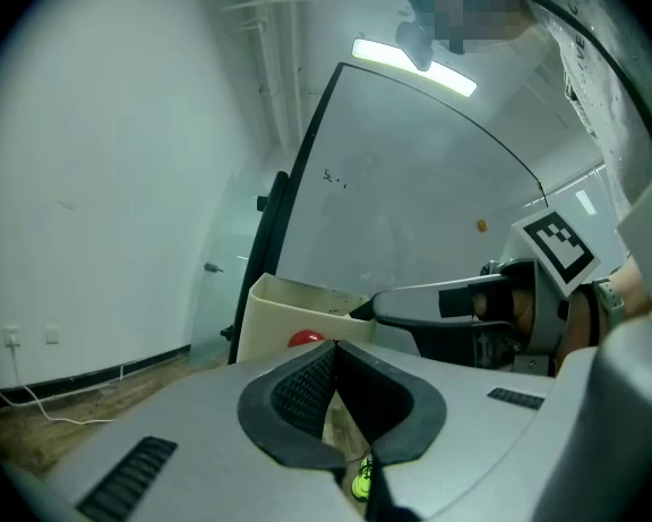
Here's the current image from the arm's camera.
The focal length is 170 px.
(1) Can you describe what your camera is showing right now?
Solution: A gripper with dark jaws is in front of a cream-coloured container holding something red, with a large whiteboard behind it and a person's arm holding another device on the right.
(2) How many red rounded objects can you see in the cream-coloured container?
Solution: There is one red rounded object in the container.
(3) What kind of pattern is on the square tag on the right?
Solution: A blocky black-and-white pattern
(4) Is the point at <198, 316> in excess of 3400 mm from the lens?
Solution: no
(5) Not the pixel distance, the real one: how far is the point at <465, 222> from the point at <354, 302>?
Solution: about 335 mm
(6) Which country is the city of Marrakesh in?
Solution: Marrakesh is in Morocco.
